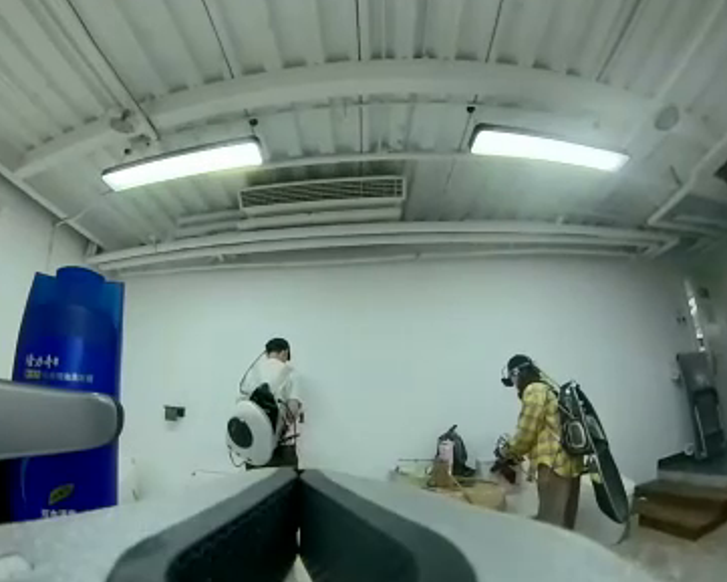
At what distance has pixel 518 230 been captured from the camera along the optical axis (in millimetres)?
2495

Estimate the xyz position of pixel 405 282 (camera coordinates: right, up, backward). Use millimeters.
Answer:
(376, 73, -2729)

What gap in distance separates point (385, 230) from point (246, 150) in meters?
1.243

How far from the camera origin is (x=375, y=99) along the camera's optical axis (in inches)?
67.57

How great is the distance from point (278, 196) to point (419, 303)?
57.59 inches

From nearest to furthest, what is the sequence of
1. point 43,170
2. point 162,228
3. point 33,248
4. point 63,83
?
point 63,83
point 43,170
point 33,248
point 162,228

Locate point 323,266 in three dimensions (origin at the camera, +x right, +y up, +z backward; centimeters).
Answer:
(-36.4, 22.5, -275.9)

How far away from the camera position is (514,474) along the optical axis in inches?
73.00

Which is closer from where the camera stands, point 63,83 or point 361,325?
point 63,83

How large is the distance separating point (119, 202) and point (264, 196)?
141.2cm

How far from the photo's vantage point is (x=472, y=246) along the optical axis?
2.790 meters

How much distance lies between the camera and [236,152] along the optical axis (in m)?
1.583

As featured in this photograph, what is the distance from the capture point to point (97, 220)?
2269mm

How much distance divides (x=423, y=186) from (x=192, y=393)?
2.678 meters

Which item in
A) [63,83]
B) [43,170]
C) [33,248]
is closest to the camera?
[63,83]

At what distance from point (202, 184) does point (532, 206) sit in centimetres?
290.1

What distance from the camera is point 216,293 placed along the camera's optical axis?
8.675 ft

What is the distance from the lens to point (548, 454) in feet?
4.837

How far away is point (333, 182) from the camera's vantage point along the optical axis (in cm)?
215.3

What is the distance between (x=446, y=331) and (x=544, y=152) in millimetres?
1521

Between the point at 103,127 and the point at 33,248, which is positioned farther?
the point at 33,248

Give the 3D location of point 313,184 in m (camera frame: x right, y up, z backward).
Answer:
(-0.349, 0.784, -2.148)
